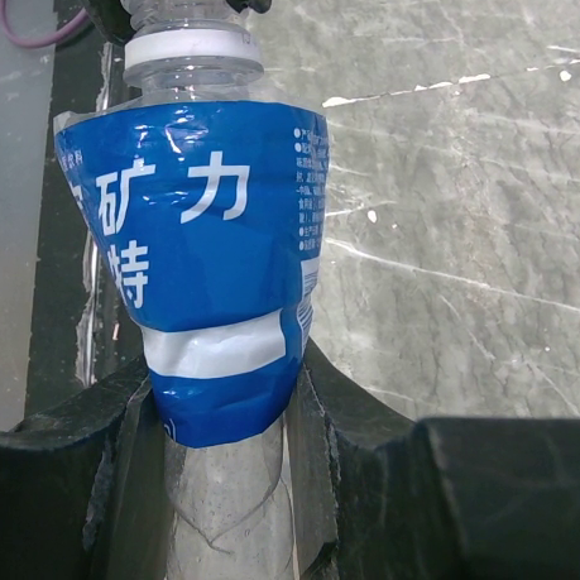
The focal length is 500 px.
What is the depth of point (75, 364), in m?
0.35
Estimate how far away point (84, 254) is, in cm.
36.7
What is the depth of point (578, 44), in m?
0.30
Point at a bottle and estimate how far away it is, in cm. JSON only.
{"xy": [199, 176], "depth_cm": 8.7}
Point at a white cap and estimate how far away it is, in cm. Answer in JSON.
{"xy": [187, 42], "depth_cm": 9.9}
